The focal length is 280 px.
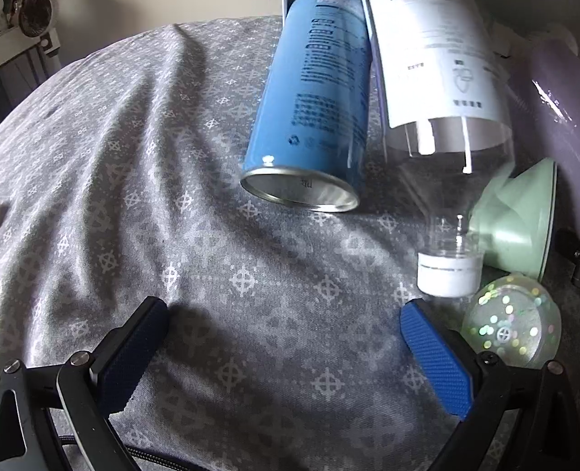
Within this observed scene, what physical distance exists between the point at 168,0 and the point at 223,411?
135.7cm

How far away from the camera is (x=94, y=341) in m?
0.09

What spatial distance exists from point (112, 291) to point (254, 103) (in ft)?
0.50

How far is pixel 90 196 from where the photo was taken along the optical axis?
123 mm

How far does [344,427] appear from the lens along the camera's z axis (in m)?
0.08

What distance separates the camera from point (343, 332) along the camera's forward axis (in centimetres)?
9.7

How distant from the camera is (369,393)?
8.4 centimetres

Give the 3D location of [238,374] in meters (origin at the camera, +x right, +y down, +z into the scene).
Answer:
(-0.017, 0.048, 0.087)

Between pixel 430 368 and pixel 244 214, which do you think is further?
pixel 244 214

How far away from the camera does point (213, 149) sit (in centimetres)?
14.9

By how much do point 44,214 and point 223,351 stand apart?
0.428 ft

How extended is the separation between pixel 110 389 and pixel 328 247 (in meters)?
0.10

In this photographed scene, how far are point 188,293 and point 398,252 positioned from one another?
3.45 inches

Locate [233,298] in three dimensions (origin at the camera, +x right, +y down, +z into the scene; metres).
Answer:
(-0.021, 0.024, 0.102)

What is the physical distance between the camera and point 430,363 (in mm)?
76

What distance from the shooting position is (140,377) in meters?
0.07

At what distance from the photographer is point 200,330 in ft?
0.31

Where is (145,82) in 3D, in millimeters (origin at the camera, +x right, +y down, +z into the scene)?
(-141, -148, 220)

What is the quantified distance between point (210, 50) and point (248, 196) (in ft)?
0.85

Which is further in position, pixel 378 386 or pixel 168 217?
pixel 168 217
